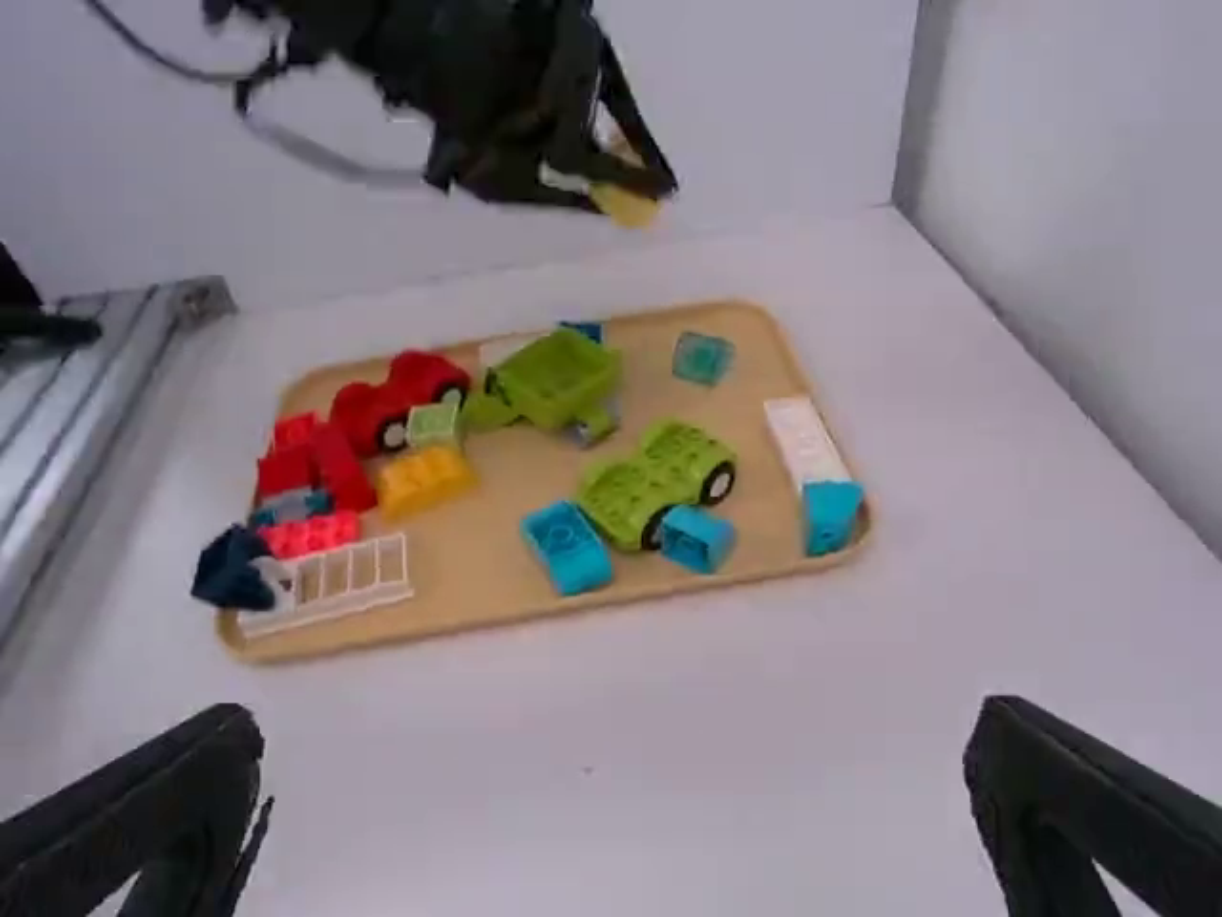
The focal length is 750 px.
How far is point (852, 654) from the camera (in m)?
0.377
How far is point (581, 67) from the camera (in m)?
0.305
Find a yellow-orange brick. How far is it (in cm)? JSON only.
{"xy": [430, 476], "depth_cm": 47.0}
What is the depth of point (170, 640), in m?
0.427
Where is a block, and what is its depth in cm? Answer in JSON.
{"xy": [566, 545], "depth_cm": 41.7}
